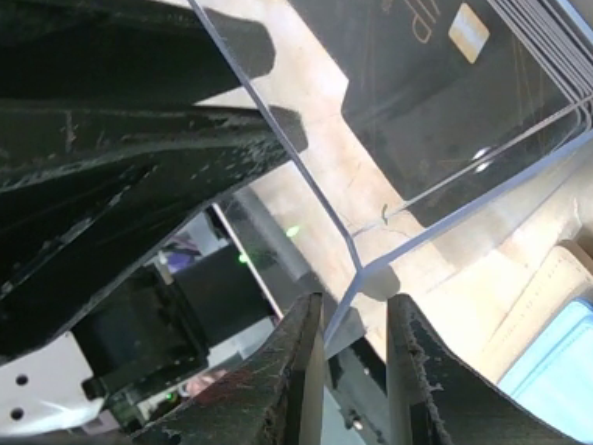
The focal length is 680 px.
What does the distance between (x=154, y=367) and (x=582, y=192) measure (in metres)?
0.357

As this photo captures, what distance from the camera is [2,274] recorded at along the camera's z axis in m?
0.133

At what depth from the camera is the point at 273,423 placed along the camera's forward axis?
81 mm

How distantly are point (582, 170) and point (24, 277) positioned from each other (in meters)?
0.115

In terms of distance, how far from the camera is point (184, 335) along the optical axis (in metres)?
0.477

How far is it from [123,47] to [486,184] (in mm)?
81

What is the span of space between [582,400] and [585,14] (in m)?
0.104

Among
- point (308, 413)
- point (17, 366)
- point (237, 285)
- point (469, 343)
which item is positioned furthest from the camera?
point (237, 285)

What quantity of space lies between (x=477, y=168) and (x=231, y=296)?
36.3 cm

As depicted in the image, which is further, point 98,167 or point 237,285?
point 237,285

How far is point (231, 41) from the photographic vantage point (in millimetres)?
149

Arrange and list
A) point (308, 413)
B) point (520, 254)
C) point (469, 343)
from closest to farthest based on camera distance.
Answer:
point (308, 413) → point (520, 254) → point (469, 343)

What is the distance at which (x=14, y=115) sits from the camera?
0.112 meters

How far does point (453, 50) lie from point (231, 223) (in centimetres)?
36.7

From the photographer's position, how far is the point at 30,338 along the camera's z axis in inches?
5.90

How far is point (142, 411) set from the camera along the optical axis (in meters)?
0.476

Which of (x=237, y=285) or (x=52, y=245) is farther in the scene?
(x=237, y=285)

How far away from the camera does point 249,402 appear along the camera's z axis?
87 mm

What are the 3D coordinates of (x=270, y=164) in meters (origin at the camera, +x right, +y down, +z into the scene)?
(-0.005, -0.013, 0.150)

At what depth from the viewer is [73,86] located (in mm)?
148

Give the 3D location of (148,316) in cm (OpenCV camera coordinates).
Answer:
(-9.6, 6.2, 46.4)

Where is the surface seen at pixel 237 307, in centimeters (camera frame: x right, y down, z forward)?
(-4.1, 6.0, 49.2)

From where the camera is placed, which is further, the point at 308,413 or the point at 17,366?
the point at 17,366
